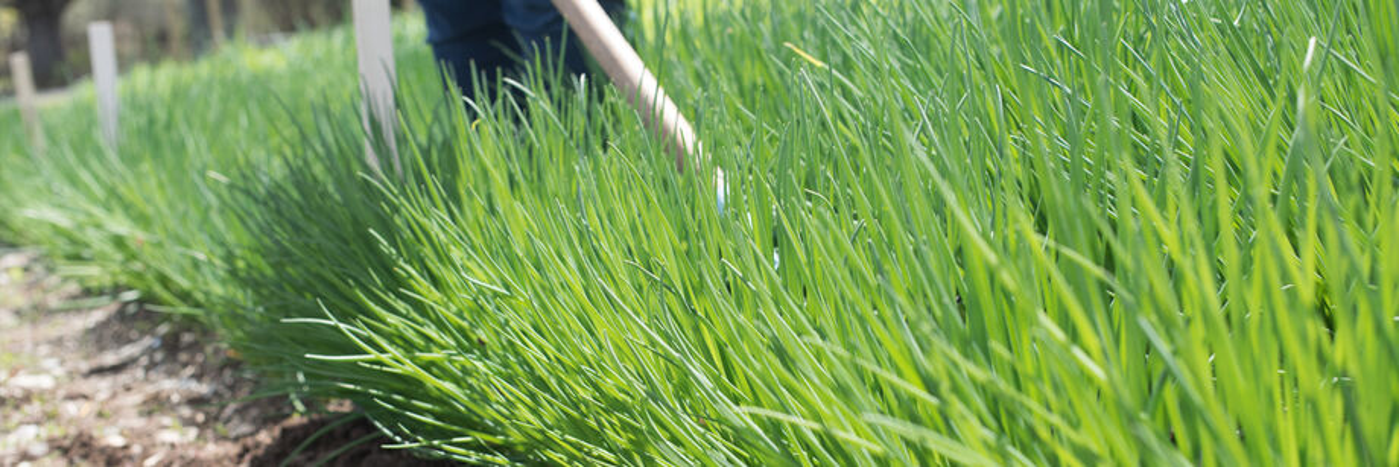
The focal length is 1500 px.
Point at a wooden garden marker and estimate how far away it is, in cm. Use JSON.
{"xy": [105, 76], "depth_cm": 332.4}
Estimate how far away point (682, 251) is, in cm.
159.8
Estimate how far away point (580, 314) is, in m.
1.642
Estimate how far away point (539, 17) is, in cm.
215.2
